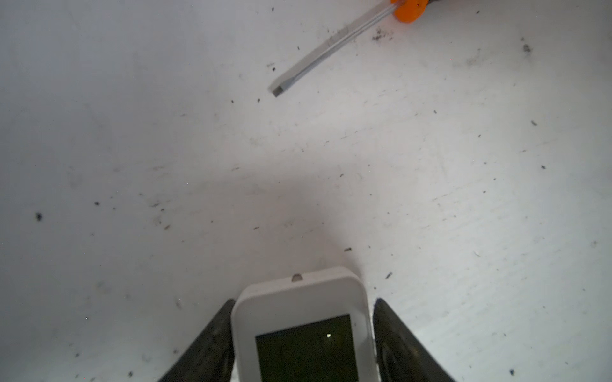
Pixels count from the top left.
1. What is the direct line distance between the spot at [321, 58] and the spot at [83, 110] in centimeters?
10.9cm
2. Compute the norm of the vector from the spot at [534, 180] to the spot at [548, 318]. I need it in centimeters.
6.9cm
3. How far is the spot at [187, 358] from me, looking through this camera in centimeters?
6.4cm
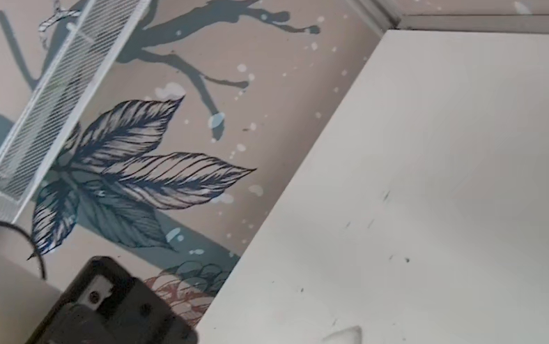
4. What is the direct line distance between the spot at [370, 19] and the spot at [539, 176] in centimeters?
46.5cm
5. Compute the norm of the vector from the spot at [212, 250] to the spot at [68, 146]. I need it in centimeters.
28.0cm
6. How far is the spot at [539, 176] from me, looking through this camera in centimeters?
40.8cm
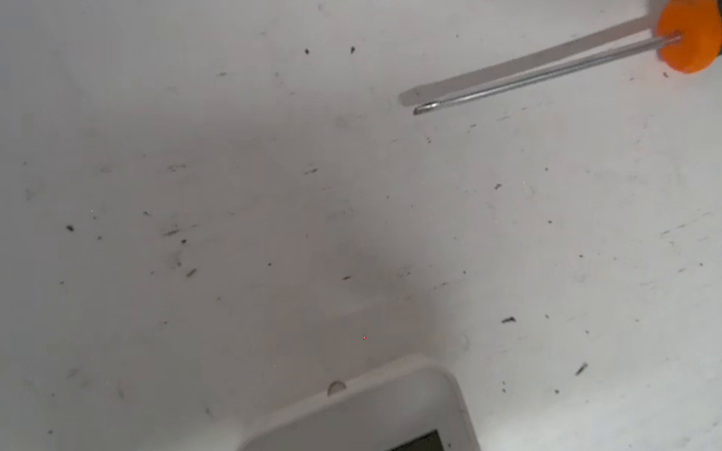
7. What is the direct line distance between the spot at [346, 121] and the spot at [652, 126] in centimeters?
8.6cm
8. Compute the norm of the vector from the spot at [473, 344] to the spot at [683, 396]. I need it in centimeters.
6.1cm
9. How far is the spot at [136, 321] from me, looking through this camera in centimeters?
12.6cm
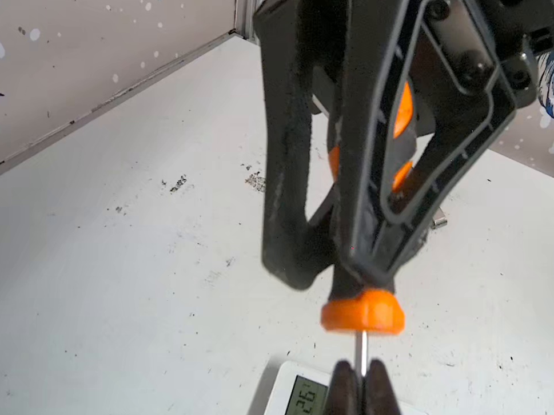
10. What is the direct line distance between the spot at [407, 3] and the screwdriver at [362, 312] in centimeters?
7.0cm
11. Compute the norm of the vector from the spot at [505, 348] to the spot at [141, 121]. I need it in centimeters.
49.0cm
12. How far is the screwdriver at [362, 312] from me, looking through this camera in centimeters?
8.7cm
